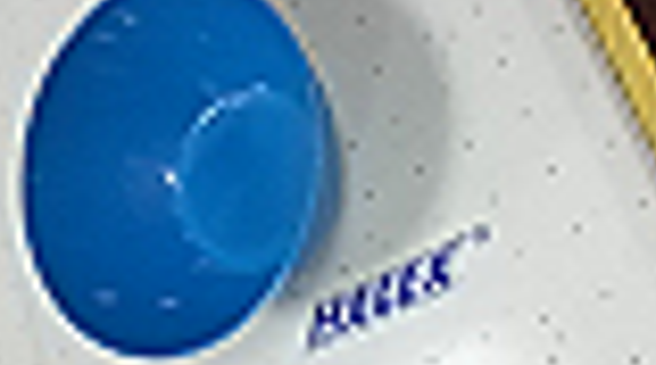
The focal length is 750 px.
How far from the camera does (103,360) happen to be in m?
0.413

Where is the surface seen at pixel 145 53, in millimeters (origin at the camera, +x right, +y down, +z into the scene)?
(-82, -58, 355)

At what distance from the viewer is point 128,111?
1.216 feet

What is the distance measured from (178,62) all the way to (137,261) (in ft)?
0.317

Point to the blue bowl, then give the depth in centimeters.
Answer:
[178, 161], 38.5 centimeters

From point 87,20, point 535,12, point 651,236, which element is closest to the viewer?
point 651,236

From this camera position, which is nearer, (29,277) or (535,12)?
(535,12)

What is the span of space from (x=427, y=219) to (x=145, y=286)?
13.9 centimetres

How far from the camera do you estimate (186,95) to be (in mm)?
373

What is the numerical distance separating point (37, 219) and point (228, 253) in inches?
3.37

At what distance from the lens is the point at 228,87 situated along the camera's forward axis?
0.370 meters

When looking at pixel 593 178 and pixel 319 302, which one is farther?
pixel 319 302

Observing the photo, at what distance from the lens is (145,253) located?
37.2 centimetres

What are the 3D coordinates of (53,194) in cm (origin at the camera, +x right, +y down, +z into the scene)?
(-12.5, 0.6, 36.2)

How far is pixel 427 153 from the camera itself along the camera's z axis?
0.320 meters

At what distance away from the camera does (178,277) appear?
367 mm

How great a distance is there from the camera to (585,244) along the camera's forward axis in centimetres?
27.8

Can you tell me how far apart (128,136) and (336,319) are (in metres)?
0.135
